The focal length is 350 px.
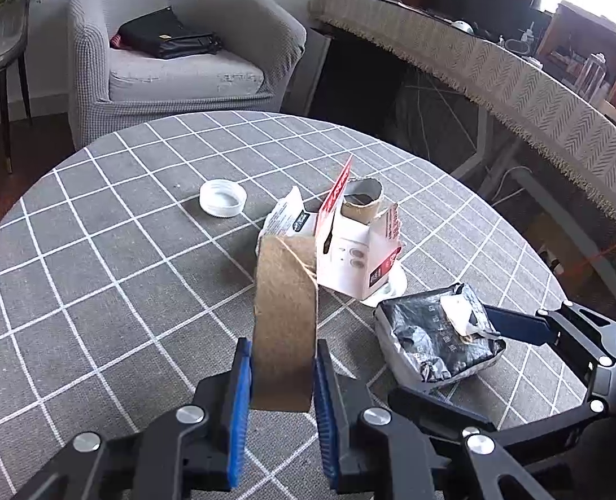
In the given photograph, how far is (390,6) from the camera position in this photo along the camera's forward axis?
3.314ft

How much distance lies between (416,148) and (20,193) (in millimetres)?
1661

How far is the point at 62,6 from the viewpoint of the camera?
854 mm

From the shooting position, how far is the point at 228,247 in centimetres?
20.5

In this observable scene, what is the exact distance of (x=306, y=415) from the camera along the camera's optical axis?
14.6cm

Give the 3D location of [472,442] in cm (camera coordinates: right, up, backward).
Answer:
(4.0, -4.4, -6.6)

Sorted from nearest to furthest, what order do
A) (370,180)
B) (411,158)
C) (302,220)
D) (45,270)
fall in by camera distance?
(45,270)
(302,220)
(370,180)
(411,158)

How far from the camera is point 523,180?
3.235 feet

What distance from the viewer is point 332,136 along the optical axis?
1.193 feet

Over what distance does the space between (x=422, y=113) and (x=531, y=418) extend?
1.59 m

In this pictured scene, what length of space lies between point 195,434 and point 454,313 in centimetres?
16.0

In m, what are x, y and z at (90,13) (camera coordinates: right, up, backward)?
(-0.522, 0.602, -0.584)

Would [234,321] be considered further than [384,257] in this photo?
No

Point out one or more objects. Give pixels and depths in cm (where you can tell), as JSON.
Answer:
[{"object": "grey armchair", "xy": [177, 52], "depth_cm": 91.5}, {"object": "empty brown cardboard tape ring", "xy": [285, 320]}, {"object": "long counter", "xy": [538, 80], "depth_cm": 63.9}]

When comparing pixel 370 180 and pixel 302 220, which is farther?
pixel 370 180

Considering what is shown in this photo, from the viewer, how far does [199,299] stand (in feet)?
0.57

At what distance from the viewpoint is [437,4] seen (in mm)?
1281

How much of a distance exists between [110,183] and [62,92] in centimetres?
145.7
